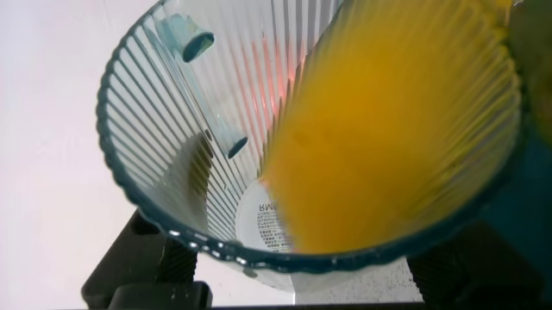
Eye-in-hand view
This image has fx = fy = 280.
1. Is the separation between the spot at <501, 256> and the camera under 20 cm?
Yes
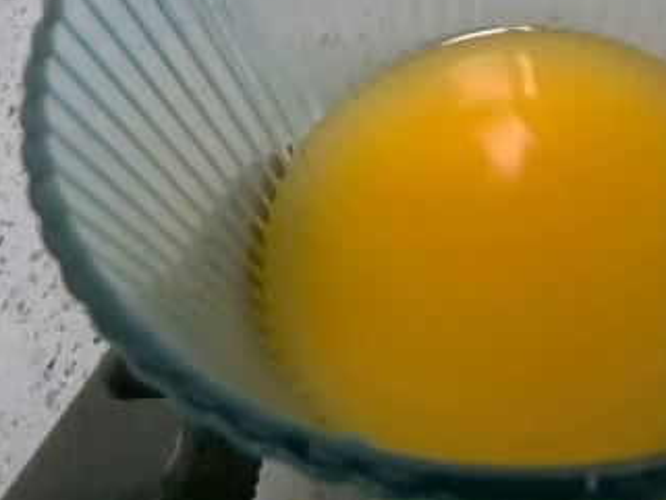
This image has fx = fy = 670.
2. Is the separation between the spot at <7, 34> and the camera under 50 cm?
Yes
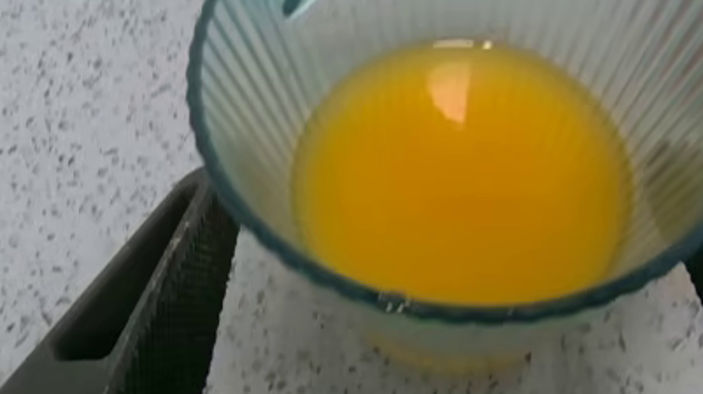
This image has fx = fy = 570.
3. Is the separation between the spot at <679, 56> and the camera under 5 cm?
No
